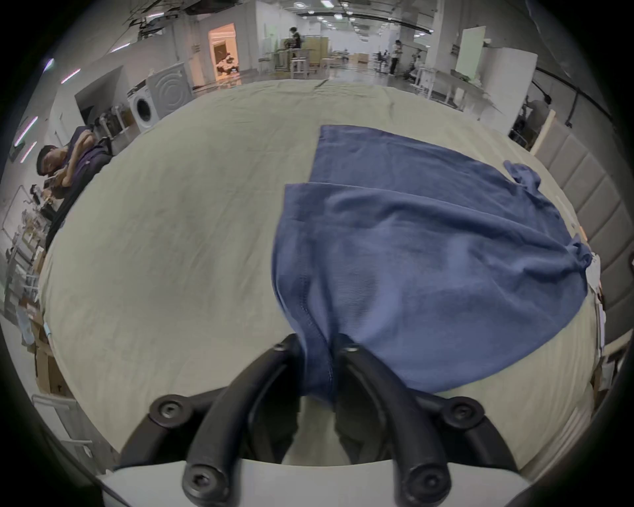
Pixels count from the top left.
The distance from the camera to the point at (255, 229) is 15.4 centimeters.
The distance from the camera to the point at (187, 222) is 16.0 centimeters.
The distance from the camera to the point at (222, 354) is 10.4 centimeters.
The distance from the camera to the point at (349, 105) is 34.1 centimeters.
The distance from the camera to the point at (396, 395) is 6.1 centimeters.
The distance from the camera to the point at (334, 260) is 16.2 centimeters.
